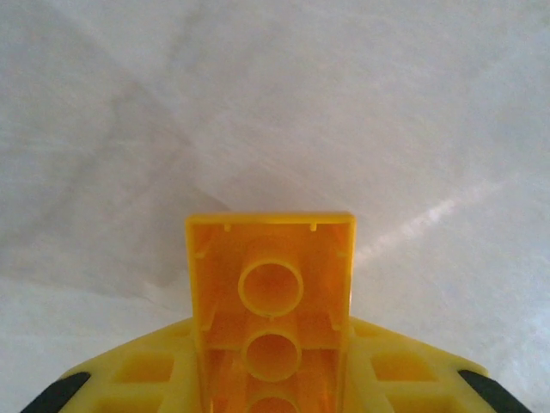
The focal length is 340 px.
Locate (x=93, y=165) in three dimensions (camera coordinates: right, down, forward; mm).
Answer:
(-44, -10, 84)

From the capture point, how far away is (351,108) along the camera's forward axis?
3.32 inches

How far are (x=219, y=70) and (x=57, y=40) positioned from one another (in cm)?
3.6

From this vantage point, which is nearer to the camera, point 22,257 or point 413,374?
point 413,374

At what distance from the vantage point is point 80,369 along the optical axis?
0.062 m

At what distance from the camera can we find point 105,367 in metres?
0.064

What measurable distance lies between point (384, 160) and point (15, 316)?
11.3cm

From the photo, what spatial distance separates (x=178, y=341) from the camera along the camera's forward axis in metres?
0.075

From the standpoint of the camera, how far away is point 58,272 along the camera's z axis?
0.092 meters

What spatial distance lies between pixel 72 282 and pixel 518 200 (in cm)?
12.9

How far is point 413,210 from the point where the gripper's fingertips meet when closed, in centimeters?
5.3

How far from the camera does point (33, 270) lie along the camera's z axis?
92 mm

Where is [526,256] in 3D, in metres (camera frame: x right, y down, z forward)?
(0.079, 0.015, 0.103)

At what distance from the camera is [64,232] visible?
89 millimetres

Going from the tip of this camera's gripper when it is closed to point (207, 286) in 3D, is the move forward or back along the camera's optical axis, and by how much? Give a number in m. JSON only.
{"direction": "back", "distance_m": 0.022}

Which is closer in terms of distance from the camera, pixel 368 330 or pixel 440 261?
pixel 368 330

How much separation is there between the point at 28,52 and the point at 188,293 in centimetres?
7.1

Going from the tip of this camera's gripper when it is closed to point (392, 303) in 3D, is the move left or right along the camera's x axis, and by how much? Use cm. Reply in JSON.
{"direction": "right", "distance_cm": 3.7}

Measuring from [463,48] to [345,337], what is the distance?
0.074 metres

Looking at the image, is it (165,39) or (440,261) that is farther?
(440,261)

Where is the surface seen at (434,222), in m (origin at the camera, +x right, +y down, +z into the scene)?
(0.047, 0.004, 0.097)

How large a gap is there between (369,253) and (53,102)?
0.297 feet

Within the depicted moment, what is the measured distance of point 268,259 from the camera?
6.4cm

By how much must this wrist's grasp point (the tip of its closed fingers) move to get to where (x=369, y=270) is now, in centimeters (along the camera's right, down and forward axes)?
(2.9, -1.6, 0.8)

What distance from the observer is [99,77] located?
0.253 ft
